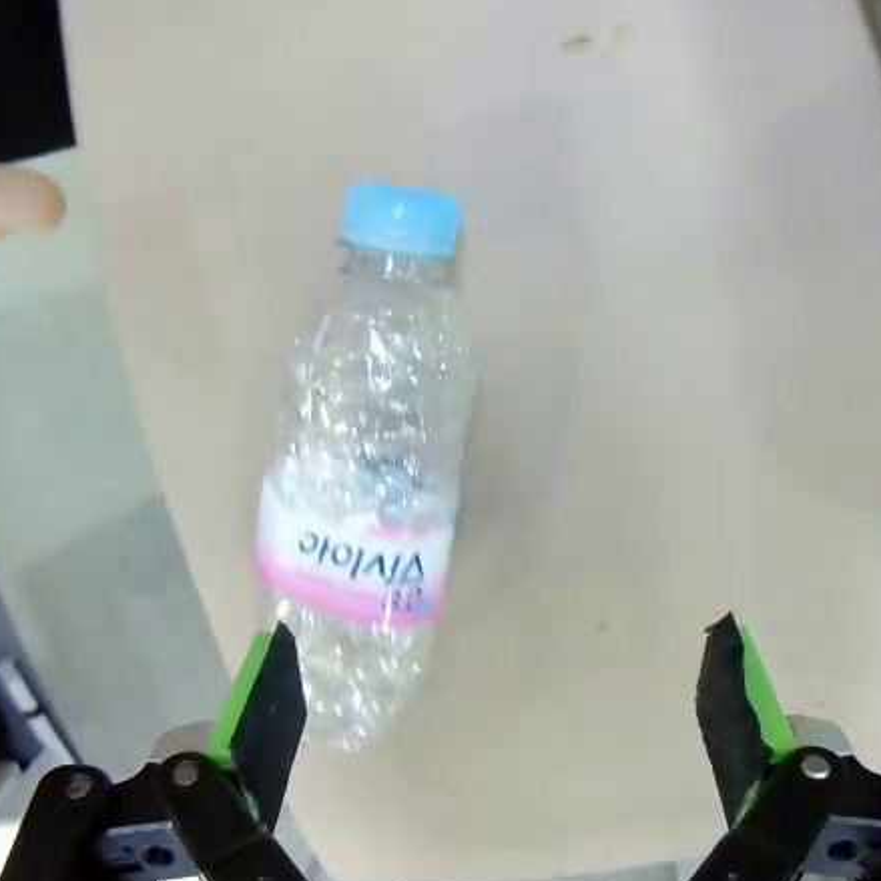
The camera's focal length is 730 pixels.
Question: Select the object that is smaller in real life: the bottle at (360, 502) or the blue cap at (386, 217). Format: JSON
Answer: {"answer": "blue cap"}

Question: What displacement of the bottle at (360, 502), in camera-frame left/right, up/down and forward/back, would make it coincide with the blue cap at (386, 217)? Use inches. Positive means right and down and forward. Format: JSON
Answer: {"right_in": 0.3, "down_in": -2.8, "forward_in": -0.6}

